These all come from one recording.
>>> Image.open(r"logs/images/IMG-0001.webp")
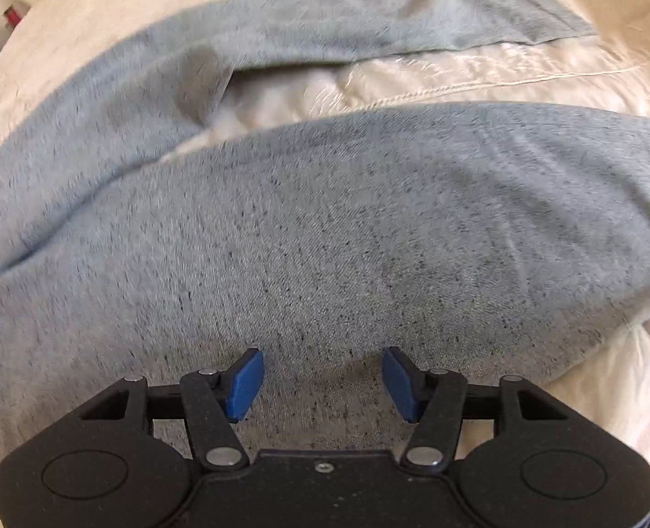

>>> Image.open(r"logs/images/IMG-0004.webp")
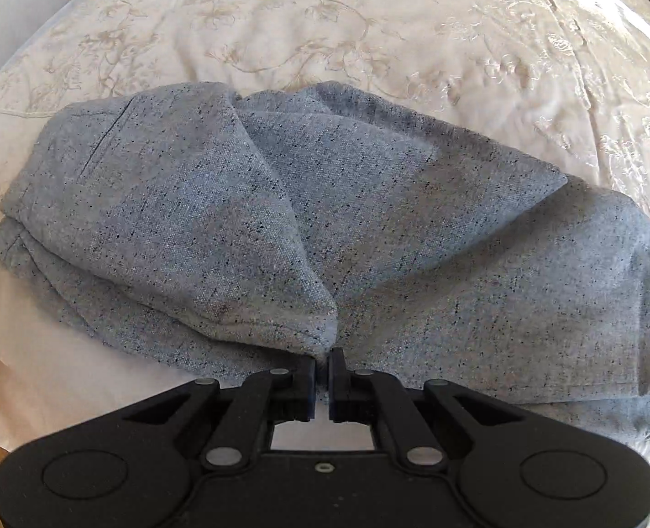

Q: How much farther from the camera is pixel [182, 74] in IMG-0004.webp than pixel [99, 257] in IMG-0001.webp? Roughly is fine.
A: 102 millimeters
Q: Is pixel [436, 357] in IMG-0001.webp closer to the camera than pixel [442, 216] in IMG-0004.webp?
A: Yes
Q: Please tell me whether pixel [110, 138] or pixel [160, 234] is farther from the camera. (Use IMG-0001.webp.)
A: Pixel [110, 138]
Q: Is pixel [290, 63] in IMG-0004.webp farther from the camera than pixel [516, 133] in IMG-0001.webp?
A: Yes
